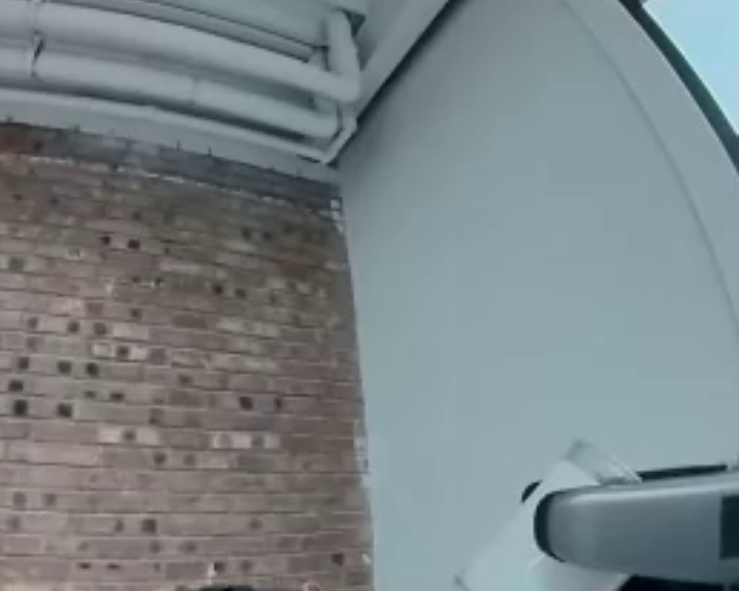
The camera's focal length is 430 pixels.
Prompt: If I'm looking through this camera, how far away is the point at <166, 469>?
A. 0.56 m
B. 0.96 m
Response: B

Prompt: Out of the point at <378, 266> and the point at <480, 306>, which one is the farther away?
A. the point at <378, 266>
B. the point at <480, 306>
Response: A

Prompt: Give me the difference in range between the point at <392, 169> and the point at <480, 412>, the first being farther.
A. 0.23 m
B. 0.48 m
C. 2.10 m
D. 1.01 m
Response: B

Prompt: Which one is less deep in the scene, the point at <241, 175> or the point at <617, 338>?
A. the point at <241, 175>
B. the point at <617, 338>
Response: B

